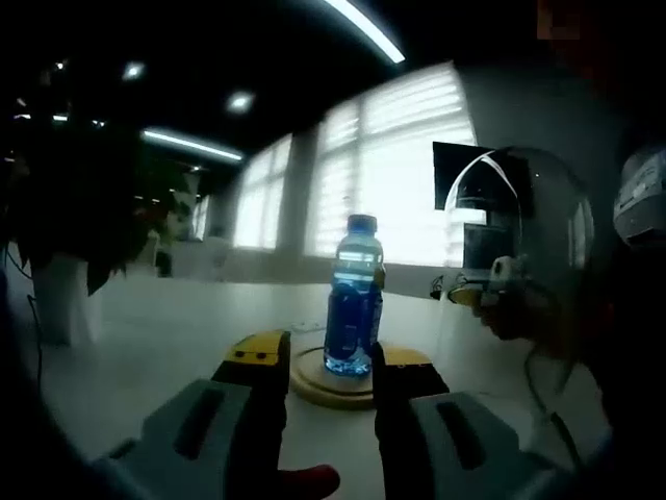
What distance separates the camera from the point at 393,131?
183.7cm

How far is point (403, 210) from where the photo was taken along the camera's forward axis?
168.0 centimetres

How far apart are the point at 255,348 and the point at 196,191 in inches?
219.26

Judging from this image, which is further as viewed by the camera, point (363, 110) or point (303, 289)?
point (363, 110)

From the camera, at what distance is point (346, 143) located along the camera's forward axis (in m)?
2.255

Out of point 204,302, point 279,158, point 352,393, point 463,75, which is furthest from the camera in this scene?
point 279,158

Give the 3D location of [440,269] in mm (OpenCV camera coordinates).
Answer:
(710, 188, 1406)

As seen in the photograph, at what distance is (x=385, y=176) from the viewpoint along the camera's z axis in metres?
1.844

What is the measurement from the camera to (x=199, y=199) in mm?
4718

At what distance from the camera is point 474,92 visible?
124.7cm

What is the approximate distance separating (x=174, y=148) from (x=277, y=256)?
317.2 cm

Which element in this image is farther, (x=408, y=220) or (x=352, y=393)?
(x=408, y=220)

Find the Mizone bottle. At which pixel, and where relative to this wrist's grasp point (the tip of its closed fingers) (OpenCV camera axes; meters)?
(354,297), offset (0.022, 0.015, 0.132)

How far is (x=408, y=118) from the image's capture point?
1736mm

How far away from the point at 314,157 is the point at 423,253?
1.799m

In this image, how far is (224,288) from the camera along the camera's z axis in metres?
0.800

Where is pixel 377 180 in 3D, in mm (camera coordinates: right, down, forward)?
(347, -547, 1895)

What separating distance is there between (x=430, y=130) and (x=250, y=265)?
302.6 cm
